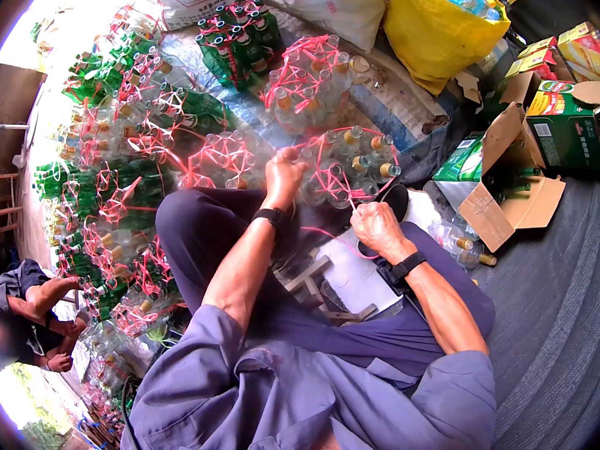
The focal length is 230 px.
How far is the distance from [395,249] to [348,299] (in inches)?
19.01

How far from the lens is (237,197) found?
1.598 feet

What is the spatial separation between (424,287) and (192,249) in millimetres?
363

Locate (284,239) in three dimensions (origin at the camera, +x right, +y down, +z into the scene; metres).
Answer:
(-0.049, 0.047, 0.756)

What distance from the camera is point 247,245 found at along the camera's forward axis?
0.374 m

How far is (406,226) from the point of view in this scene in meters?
0.670

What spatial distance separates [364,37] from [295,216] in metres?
0.682

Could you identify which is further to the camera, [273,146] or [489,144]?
[273,146]

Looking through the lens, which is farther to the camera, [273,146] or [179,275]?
[273,146]

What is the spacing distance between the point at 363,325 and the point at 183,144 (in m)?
0.661

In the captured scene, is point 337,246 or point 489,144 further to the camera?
point 337,246

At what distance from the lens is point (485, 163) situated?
395 mm

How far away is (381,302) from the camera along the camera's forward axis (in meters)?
0.768

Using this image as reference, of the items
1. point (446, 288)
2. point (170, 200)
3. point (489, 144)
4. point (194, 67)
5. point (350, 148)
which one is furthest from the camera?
point (194, 67)

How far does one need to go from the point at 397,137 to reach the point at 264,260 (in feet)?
2.035

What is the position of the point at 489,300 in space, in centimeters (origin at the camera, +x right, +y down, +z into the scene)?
(34.6, 13.9, 30.1)

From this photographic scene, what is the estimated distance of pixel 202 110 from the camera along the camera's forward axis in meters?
0.566

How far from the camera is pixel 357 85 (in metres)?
0.678

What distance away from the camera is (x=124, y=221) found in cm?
63.5

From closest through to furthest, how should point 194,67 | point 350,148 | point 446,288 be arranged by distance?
1. point 446,288
2. point 350,148
3. point 194,67

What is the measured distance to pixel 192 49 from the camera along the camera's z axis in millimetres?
669

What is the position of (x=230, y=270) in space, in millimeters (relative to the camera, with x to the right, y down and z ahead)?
(-108, 71, 342)

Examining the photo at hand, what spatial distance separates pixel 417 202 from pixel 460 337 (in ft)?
1.815
